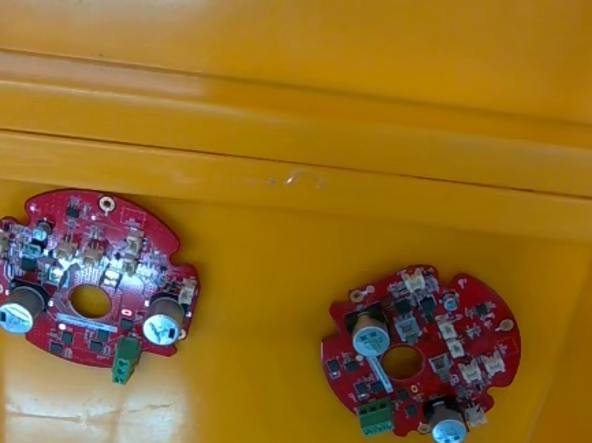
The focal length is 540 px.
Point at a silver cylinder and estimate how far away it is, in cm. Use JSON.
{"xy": [21, 312], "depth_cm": 22.7}
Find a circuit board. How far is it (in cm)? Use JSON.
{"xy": [462, 339], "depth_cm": 24.7}
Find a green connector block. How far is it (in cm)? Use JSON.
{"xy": [127, 354], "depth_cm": 24.6}
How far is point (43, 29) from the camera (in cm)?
21.0
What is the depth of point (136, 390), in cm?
26.8
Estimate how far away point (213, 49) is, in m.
0.21
